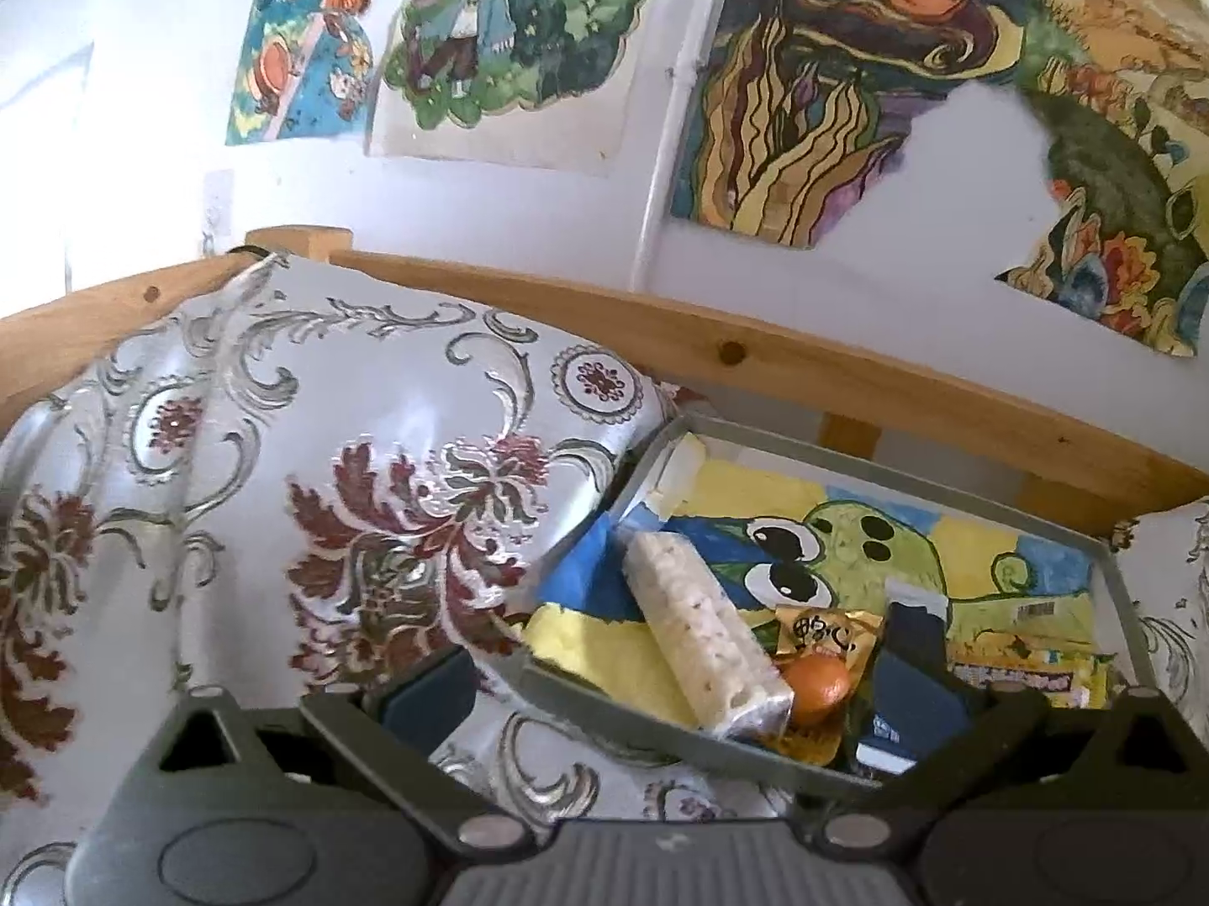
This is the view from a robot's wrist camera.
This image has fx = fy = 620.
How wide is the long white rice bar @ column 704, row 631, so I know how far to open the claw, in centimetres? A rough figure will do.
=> 4 cm
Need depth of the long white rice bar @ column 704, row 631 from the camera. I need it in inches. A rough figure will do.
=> 12 in
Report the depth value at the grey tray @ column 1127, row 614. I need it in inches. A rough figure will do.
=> 14 in
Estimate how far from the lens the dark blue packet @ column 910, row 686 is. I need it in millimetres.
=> 112 mm
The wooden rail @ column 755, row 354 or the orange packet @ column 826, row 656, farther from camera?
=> the wooden rail
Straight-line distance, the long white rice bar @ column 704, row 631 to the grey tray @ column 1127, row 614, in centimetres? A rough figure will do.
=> 31 cm
